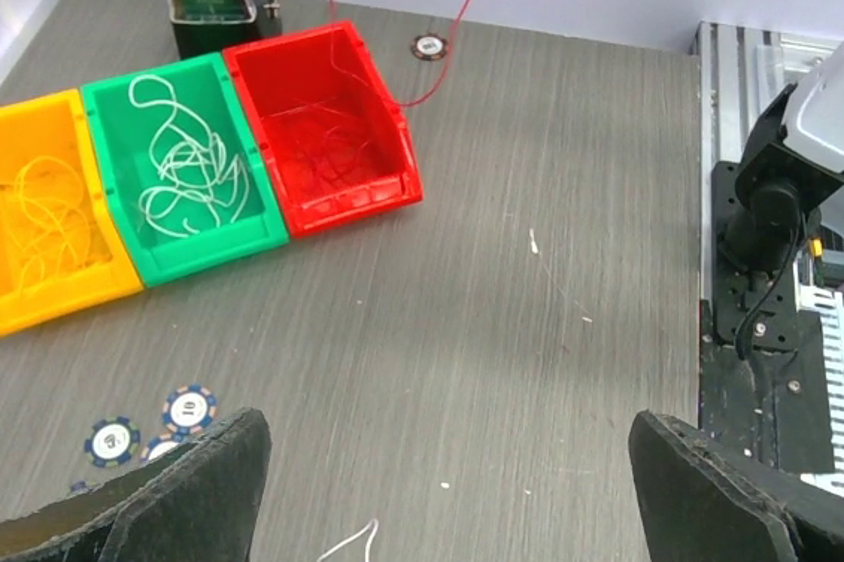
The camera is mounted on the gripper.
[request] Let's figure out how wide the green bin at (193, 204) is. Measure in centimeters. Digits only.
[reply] 12.1
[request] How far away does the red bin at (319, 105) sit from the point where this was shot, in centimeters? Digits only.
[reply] 64.2
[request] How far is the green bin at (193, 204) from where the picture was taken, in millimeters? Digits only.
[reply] 581
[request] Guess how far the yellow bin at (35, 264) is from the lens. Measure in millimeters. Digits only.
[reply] 551
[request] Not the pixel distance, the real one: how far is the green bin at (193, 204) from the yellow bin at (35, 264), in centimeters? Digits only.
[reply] 14.0
